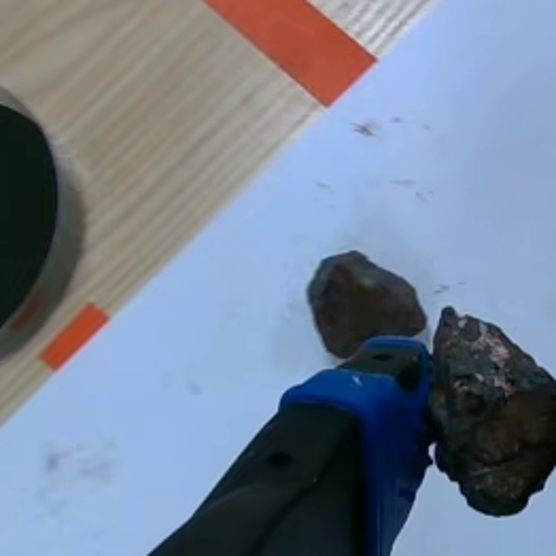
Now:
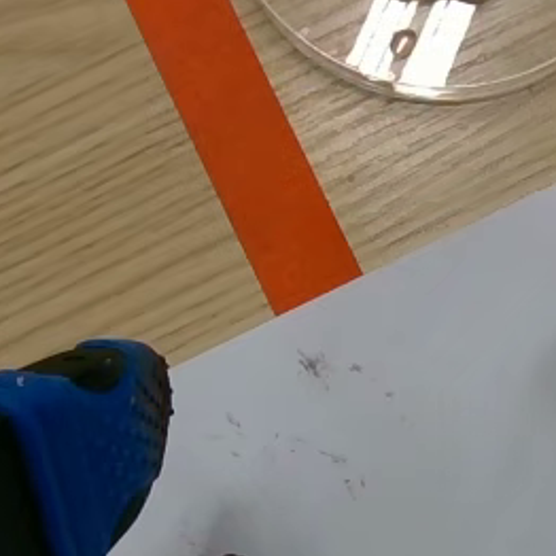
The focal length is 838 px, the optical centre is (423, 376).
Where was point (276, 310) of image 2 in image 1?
[326, 104]
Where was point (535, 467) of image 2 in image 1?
[551, 137]
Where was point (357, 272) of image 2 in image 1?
[373, 60]
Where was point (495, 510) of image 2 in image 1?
[534, 175]
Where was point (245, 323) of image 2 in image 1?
[306, 121]
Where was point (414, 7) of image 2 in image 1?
out of view
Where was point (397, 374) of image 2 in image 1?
[427, 113]
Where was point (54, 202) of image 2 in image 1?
[147, 95]
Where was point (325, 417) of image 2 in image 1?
[387, 159]
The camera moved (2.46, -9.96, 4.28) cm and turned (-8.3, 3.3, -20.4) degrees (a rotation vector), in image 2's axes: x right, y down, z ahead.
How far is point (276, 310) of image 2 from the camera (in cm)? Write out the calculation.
In image 1: (326, 104)
Lens distortion: small
Corrected for the turn = (326, 104) rotated by (8.3, -3.3, 20.4) degrees = (401, -64)
Parallax in y = -64 - 310 = -374 px
Pixels from centre = -64 - 376 = -440 px
Depth = (focal length * move down - pixels from centre * move ahead) / parallax = (838 * (-9.96) - (-440) * 4.28) / (-374) = (-8346.48 - (-1883.2)) / (-374) = -6463.28 / (-374) = 17.3 cm
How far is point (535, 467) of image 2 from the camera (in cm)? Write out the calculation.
In image 1: (551, 137)
Lens distortion: small
Corrected for the turn = (551, 137) rotated by (8.3, -3.3, 20.4) degrees = (608, 60)
Parallax in y = 60 - 467 = -407 px
Pixels from centre = 60 - 376 = -316 px
Depth = (focal length * move down - pixels from centre * move ahead) / parallax = (838 * (-9.96) - (-316) * 4.28) / (-407) = (-8346.48 - (-1352.48)) / (-407) = -6994 / (-407) = 17.2 cm
